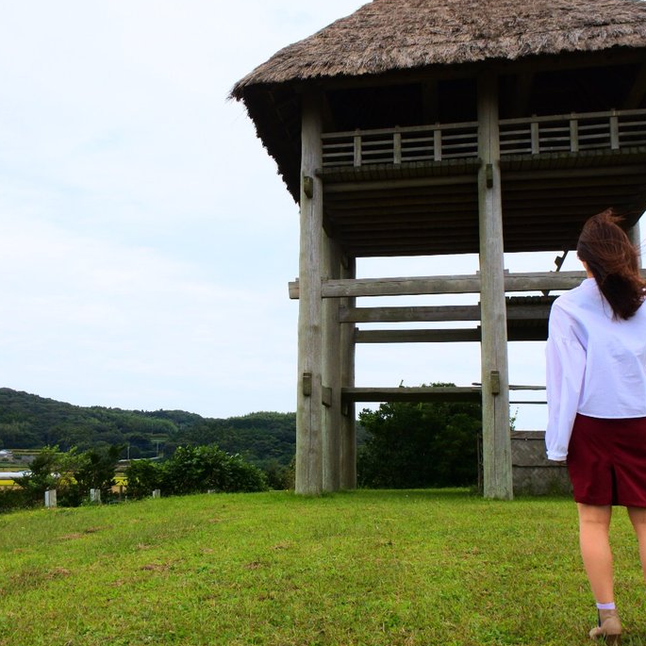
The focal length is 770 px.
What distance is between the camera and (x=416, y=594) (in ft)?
14.8

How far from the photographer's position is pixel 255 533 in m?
7.55

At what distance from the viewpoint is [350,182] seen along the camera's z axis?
43.3 feet

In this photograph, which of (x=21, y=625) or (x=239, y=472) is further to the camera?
(x=239, y=472)

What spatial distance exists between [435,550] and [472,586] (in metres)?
1.43

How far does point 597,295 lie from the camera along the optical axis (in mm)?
3530

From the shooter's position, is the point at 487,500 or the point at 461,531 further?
the point at 487,500

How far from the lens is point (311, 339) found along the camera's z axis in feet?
41.2

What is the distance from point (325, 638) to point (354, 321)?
1227 centimetres

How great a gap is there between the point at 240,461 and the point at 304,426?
8606 mm

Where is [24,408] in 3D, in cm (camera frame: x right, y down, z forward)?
(-2337, 673, 6007)

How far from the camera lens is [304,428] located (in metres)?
12.4

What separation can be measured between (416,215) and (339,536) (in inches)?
369

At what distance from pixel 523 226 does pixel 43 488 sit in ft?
43.8

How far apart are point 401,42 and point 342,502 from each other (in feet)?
24.6

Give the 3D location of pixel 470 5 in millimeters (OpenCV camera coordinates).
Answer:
(2764, -5973, 14417)

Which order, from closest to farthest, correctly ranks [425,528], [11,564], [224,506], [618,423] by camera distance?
[618,423], [11,564], [425,528], [224,506]

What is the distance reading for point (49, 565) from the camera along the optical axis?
6.03 meters

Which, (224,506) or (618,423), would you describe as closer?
(618,423)

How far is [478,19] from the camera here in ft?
43.8

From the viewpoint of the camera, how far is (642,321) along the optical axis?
349 centimetres

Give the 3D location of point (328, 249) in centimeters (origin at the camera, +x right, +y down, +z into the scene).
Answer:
(12, -152, 1586)

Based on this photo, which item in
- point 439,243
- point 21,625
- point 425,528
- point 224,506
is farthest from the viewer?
point 439,243
